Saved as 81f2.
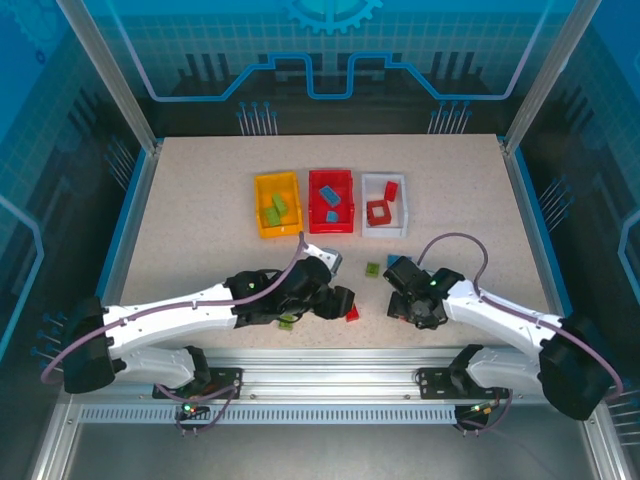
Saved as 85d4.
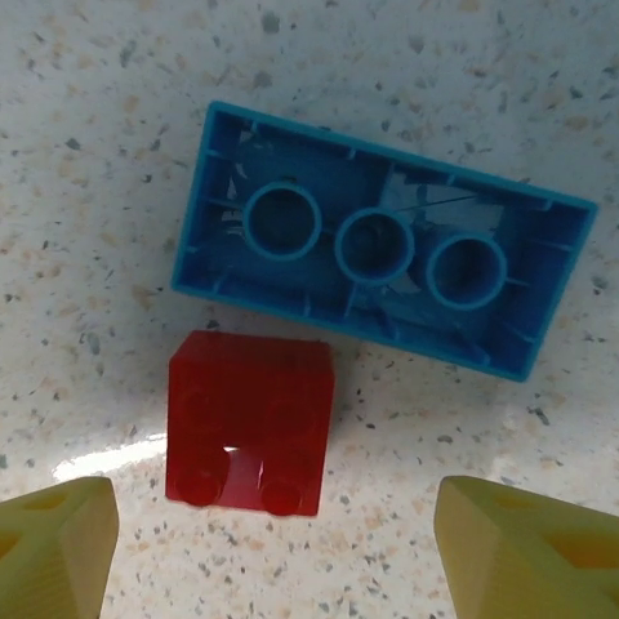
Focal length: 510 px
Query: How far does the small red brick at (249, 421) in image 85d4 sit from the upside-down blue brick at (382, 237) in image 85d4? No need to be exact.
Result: roughly 0.04m
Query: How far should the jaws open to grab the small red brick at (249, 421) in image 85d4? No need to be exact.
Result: roughly 0.03m
